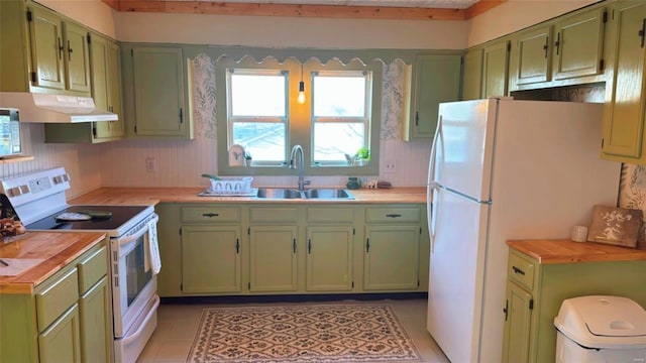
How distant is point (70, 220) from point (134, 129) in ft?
4.18

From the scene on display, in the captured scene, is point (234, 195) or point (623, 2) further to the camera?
point (234, 195)

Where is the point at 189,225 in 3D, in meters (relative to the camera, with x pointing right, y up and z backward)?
(-1.09, -0.36, -3.66)

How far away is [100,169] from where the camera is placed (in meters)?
4.09

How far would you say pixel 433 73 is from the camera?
3.98 meters

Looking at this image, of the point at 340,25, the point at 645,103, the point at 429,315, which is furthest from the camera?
the point at 340,25

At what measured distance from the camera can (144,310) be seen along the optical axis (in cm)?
308

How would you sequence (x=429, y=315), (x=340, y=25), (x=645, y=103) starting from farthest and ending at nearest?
(x=340, y=25) > (x=429, y=315) > (x=645, y=103)

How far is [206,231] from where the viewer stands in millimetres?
3680

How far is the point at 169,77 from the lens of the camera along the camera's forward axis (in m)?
3.81

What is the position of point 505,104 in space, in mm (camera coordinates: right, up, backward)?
(960, 407, -2375)

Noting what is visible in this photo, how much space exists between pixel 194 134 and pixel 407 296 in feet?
7.94

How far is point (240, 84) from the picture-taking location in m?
4.21

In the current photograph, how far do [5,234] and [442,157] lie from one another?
8.31ft

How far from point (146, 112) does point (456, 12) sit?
2.81m

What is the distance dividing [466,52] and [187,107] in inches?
97.7

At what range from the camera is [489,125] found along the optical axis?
7.82ft

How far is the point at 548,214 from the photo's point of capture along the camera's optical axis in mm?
2486

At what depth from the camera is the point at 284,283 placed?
378 centimetres

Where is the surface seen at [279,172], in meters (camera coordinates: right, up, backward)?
(-0.41, 0.08, -4.25)

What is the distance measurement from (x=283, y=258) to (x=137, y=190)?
145cm

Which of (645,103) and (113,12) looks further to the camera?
(113,12)
